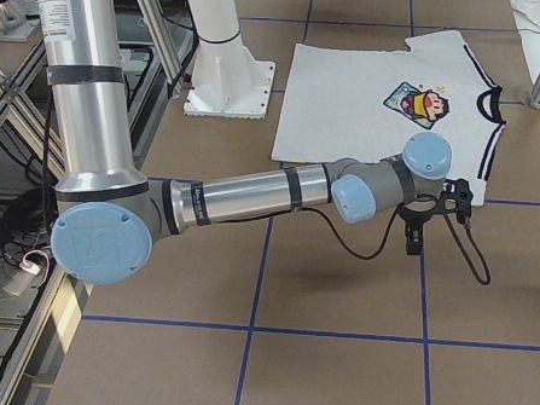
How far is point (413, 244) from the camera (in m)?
0.86
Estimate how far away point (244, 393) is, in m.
0.94
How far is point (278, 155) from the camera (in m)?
1.31
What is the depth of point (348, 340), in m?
1.00
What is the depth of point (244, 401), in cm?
93.4
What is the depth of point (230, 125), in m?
1.40
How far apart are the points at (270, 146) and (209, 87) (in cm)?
32.0
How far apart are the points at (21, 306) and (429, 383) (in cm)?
170.6
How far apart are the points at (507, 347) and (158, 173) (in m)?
1.02
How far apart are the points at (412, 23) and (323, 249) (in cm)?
104.4
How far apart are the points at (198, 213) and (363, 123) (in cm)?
75.8
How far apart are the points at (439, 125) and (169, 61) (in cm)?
85.9
